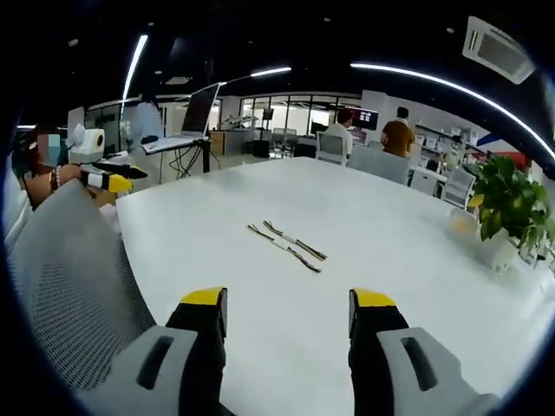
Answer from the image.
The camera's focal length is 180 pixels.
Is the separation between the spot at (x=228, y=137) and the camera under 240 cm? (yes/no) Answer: no
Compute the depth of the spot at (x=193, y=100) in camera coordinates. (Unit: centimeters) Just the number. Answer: 73.7
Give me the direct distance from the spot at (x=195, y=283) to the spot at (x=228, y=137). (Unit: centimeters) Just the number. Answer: 514.3
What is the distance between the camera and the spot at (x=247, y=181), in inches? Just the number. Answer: 25.9
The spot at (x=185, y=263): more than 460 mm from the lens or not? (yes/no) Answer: no
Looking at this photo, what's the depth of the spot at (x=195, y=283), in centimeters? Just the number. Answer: 22.7
